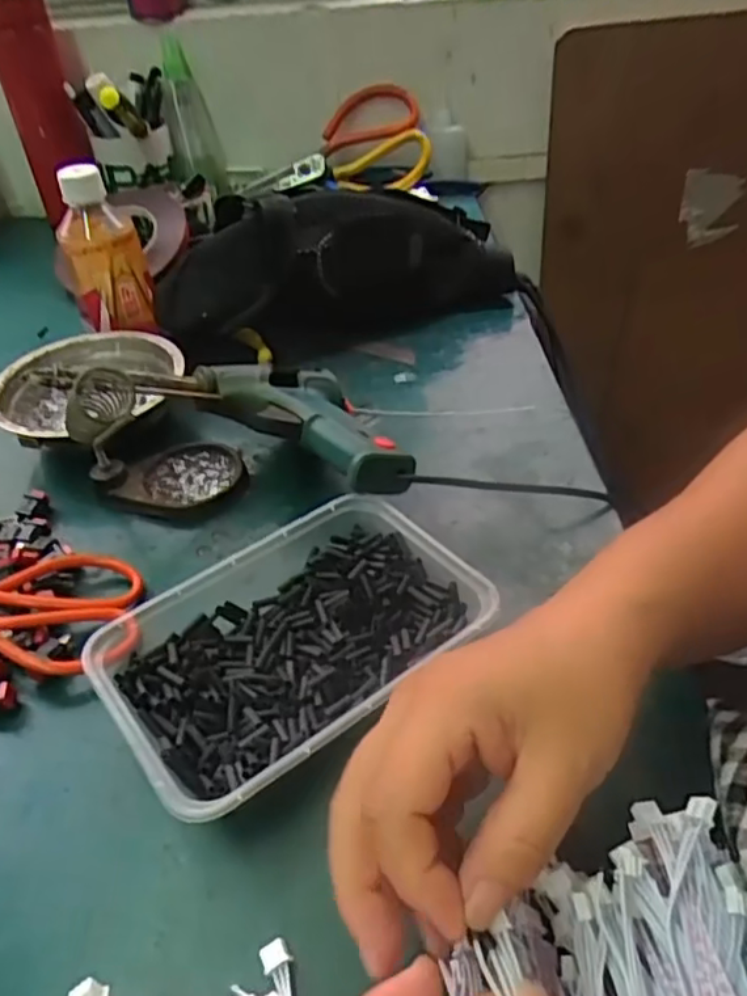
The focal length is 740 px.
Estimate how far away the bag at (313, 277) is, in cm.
57.2
